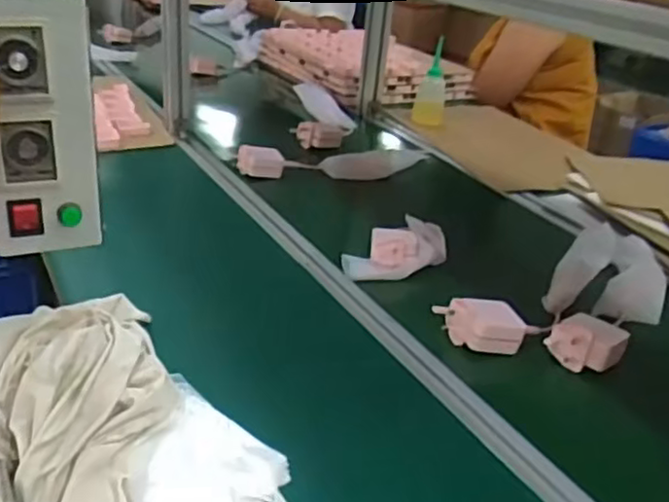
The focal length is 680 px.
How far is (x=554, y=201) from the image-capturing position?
114.7 cm

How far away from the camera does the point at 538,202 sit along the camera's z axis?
113.1 cm

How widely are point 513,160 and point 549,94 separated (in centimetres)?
28.8

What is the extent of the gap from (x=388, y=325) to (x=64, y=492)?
15.58 inches

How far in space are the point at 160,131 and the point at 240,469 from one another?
2.801ft

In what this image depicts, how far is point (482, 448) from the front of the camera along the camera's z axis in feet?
2.044

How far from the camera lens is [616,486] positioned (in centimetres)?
145.3

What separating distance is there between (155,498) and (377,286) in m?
0.467

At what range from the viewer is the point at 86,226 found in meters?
0.543

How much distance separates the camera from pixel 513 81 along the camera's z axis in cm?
173.2

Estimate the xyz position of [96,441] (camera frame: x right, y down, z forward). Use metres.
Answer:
(-0.190, 0.152, 0.535)

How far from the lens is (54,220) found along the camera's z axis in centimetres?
53.1

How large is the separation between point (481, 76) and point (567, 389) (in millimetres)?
1141

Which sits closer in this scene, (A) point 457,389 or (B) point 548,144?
(A) point 457,389

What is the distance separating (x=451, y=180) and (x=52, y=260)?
124.1cm

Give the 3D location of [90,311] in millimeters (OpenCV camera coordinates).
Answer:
(-228, 57, 627)

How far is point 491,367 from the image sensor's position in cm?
77.6

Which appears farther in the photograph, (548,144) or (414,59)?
(414,59)

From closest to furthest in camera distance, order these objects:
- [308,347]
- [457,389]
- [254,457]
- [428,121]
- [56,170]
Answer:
1. [56,170]
2. [254,457]
3. [457,389]
4. [308,347]
5. [428,121]

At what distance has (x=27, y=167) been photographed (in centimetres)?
50.4

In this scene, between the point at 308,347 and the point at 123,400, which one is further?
the point at 308,347

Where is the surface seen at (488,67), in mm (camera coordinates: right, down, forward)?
(391, -467, 1770)

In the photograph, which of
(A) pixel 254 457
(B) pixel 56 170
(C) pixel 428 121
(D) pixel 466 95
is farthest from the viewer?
(D) pixel 466 95
